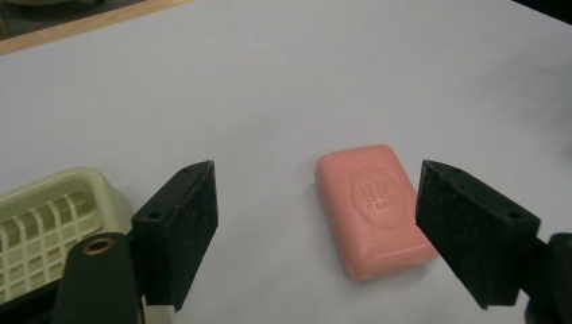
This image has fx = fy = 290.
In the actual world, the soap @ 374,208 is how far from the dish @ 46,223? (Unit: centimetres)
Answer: about 18.9 centimetres
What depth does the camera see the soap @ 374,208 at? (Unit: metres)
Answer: about 0.164 metres
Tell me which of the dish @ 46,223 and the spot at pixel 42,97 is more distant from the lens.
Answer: the spot at pixel 42,97
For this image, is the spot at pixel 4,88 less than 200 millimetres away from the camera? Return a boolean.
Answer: false
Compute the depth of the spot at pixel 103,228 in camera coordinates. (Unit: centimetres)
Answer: about 15.2 centimetres
